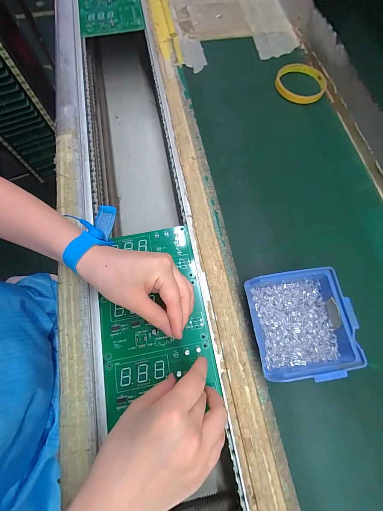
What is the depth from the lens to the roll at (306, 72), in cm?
42.1
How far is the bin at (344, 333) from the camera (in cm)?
26.3
